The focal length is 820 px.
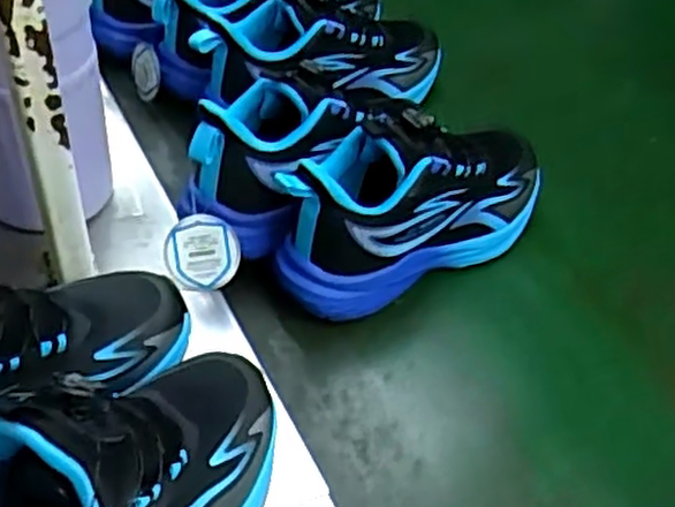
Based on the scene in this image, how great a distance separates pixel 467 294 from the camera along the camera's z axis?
57.8 cm

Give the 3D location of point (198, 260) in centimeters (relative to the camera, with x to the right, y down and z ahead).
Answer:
(-9.1, 0.5, 53.5)

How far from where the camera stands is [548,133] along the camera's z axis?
71.7cm

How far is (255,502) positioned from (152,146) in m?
0.358

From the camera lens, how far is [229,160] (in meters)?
0.526

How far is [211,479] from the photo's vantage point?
38.8 cm

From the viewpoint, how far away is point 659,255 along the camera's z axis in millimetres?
608

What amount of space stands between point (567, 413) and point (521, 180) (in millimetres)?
183

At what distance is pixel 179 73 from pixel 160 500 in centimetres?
42.9

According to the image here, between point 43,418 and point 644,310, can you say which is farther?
point 644,310

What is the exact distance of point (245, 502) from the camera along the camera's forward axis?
403 mm

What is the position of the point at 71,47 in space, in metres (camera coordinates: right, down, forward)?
(-0.154, -0.119, 0.475)

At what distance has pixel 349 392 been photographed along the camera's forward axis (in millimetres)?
507

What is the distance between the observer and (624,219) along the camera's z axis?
636 millimetres

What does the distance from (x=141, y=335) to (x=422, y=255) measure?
0.207 meters

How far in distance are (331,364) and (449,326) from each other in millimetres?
90

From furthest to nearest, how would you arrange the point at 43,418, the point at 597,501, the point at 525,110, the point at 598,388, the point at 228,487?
the point at 525,110, the point at 598,388, the point at 597,501, the point at 228,487, the point at 43,418

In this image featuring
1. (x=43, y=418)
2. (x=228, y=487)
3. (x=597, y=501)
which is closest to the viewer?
(x=43, y=418)

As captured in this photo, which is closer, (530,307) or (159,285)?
(159,285)

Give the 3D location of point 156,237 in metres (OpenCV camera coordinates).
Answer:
(-0.125, -0.011, 0.561)

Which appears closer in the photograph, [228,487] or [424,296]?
[228,487]

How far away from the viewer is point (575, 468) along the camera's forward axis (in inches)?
19.12

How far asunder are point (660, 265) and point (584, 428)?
0.161m
